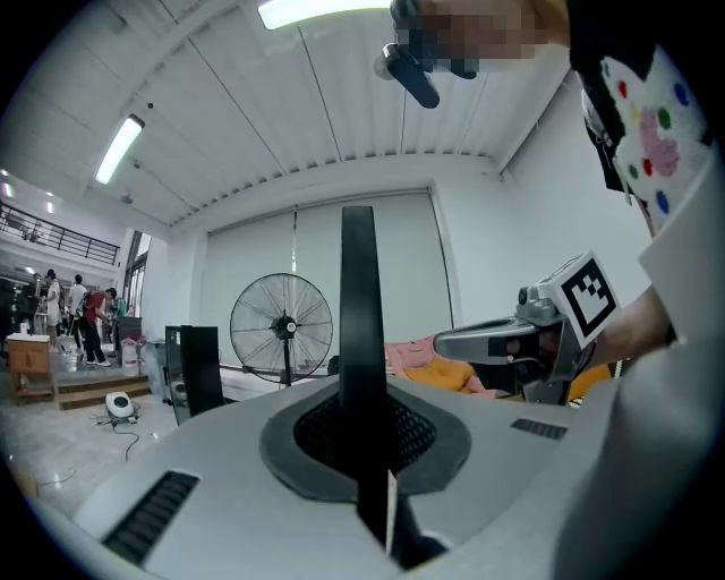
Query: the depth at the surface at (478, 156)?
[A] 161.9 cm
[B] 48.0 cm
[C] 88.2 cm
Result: [A]
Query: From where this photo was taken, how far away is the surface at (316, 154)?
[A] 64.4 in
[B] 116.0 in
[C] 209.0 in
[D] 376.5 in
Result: [A]
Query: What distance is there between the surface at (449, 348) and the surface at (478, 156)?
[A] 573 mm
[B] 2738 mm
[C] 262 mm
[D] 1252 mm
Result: [B]
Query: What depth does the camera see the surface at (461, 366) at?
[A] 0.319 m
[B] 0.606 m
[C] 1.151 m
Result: [C]
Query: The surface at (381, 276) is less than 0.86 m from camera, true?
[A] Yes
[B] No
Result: [B]
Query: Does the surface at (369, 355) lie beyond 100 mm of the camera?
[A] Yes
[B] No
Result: [B]
